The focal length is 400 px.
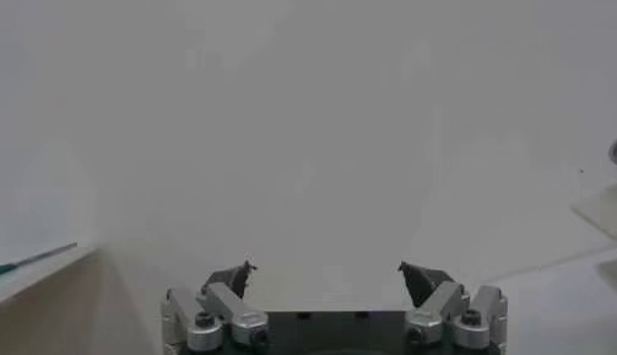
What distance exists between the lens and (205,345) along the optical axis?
14.8 centimetres

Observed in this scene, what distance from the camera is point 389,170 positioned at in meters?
0.62

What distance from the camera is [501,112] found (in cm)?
59.5

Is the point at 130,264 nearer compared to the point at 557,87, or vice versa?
the point at 557,87

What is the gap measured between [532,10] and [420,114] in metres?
0.21

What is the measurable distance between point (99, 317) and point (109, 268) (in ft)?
0.32

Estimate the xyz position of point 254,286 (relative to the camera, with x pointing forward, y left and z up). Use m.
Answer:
(0.664, 0.089, -0.180)

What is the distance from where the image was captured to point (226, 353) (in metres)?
0.15

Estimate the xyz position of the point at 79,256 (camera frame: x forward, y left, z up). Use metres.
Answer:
(0.620, 0.357, -0.122)

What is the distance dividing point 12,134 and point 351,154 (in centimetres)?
52.8

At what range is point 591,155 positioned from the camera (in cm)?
60.4

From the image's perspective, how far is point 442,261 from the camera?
0.64m

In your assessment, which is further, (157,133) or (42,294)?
(42,294)

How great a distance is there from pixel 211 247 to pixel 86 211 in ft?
0.69

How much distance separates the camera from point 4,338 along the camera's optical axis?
0.70m

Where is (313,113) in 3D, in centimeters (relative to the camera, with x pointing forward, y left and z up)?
(60.4, -0.7, 9.5)

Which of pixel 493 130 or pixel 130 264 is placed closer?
pixel 493 130

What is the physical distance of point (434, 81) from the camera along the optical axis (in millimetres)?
589

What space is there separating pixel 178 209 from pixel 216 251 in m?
0.09

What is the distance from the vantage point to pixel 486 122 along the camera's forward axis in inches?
23.57

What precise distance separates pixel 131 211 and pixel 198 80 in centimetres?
23.6
